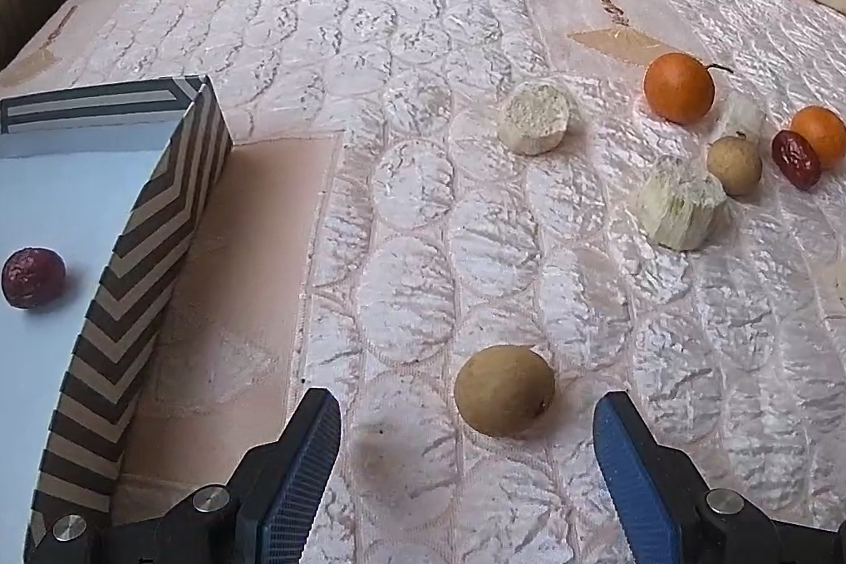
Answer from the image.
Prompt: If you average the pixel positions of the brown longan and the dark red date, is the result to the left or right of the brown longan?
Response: left

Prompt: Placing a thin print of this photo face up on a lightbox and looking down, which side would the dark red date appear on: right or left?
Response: left

